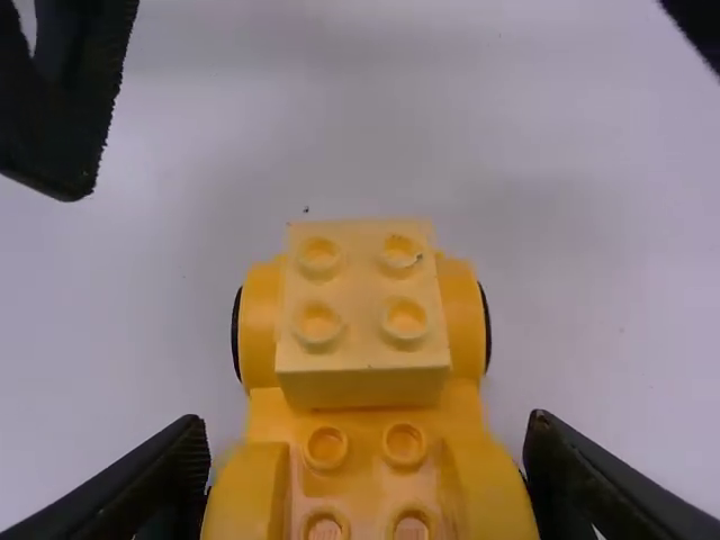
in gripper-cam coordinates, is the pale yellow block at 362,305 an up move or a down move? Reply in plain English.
For the jaws to point directly at the pale yellow block at 362,305, the camera frame direction is up.
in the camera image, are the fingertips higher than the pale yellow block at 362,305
No.
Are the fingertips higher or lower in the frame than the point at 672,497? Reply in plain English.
In the frame, the fingertips appear higher than the point at 672,497.
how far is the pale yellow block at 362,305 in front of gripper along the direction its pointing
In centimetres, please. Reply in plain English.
The along-axis distance from the fingertips to the pale yellow block at 362,305 works out to 0.6 cm.
